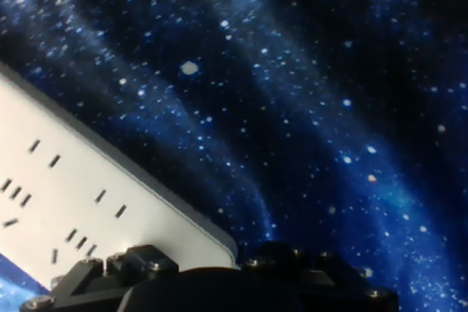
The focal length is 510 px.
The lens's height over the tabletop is 27.6 centimeters.
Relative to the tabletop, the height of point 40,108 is 2.5 centimeters.
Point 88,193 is 2.6 centimeters above the tabletop.
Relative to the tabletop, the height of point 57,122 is 2.5 centimeters.
